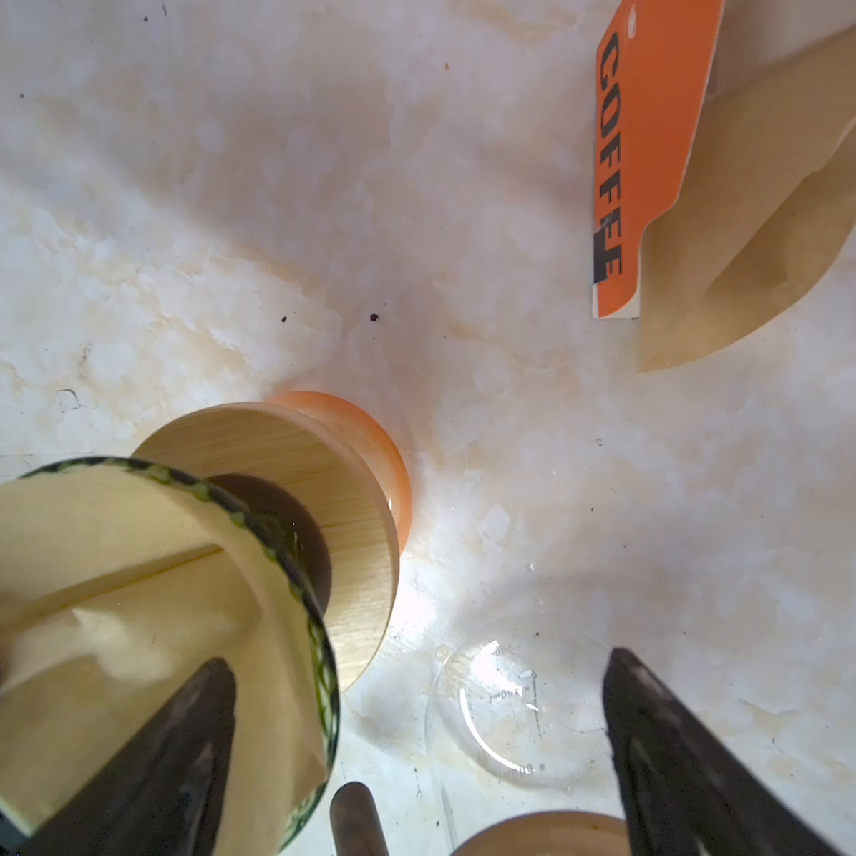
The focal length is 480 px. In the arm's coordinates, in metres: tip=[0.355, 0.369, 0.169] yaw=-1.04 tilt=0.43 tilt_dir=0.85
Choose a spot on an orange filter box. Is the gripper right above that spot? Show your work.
Orange filter box: at (658, 46)
Going straight down, the gripper lands at: (453, 491)
Offset right in the image ≈ 0.069 m
Offset up in the image ≈ 0.152 m
Image right, in the arm's axes = (cos(yaw), sin(yaw)) = (cos(-1.04), sin(-1.04)) = (0.506, -0.862)
Image up, in the arm's axes = (-sin(yaw), cos(yaw)) = (0.862, 0.506)
Move = offset right × image right + offset up × image up = 0.069 × (0.506, -0.862) + 0.152 × (0.862, 0.506) = (0.166, 0.017) m
New position = tip + move = (0.355, 0.369) + (0.166, 0.017) = (0.521, 0.386) m
Length of the move = √(0.166² + 0.017²) = 0.167 m
Lined up (within 0.02 m)? 0.167 ≥ 0.02, so no
